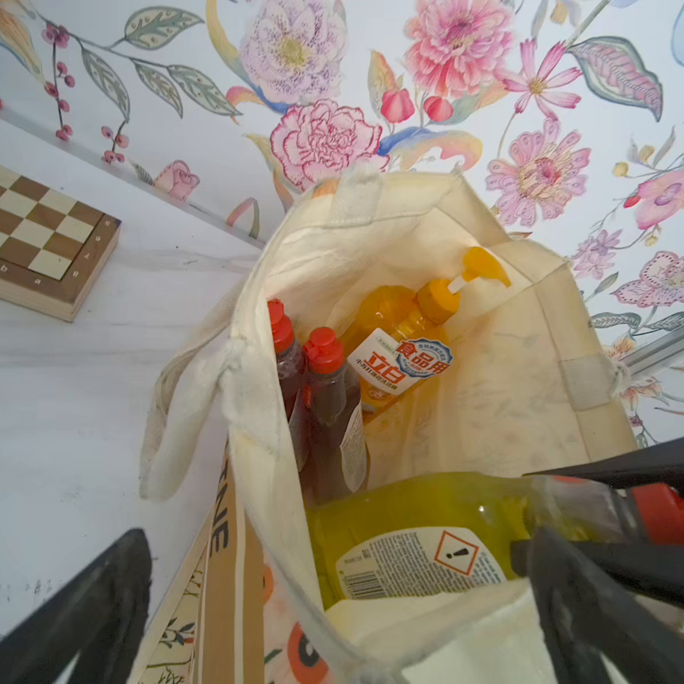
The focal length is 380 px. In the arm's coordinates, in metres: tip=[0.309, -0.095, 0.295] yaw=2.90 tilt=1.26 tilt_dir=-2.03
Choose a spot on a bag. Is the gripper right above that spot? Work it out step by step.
Bag: at (520, 409)
Where the gripper would land: (124, 644)
Error right in the picture ~ 0.214 m
Error up in the picture ~ 0.138 m
Picture right, in the arm's axes = (cos(yaw), sin(yaw)) = (cos(2.90), sin(2.90)) = (-0.971, 0.239)
Picture up, in the arm's axes = (-sin(yaw), cos(yaw)) = (-0.239, -0.971)
Move = error right * picture right + error up * picture up = 0.214 * (-0.971, 0.239) + 0.138 * (-0.239, -0.971) = (-0.241, -0.083) m
Goal = tip + move = (0.309, -0.095) + (-0.241, -0.083) = (0.068, -0.178) m
Length of the move = sqrt((-0.241)**2 + (-0.083)**2) = 0.255 m
Lined up (within 0.02 m)? 0.255 >= 0.02, so no
